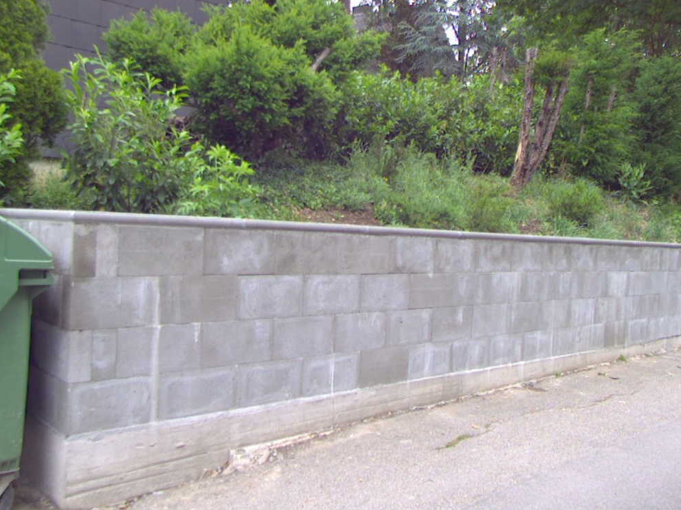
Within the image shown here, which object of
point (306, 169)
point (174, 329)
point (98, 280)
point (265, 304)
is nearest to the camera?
point (98, 280)

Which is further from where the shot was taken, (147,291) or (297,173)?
(297,173)

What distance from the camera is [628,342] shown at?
731 cm

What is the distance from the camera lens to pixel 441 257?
202 inches

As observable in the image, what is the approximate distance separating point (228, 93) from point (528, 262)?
303cm

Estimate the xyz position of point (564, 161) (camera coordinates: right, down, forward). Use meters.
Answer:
(3.75, -1.51, 11.64)

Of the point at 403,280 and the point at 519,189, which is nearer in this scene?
the point at 403,280

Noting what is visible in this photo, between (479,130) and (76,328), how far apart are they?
9.17 metres

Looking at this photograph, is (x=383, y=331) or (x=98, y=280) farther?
(x=383, y=331)

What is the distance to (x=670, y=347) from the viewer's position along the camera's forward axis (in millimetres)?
7974

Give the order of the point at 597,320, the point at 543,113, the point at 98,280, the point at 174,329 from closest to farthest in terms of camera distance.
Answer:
the point at 98,280 < the point at 174,329 < the point at 597,320 < the point at 543,113

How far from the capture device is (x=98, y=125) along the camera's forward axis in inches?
192

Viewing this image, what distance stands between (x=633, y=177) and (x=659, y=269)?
6.00m

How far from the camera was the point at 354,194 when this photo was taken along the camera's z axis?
710 centimetres

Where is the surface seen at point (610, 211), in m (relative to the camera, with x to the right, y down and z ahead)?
(4.26, -0.67, 10.95)

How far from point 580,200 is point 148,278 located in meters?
7.44

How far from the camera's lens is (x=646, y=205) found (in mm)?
13345

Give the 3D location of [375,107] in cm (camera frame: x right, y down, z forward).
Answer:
(50, -203, 982)

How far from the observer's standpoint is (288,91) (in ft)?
21.1

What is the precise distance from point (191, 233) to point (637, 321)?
5507 millimetres

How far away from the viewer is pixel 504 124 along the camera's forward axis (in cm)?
1163

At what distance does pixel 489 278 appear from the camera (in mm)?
5555

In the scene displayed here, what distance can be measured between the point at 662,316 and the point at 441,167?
3.72 metres
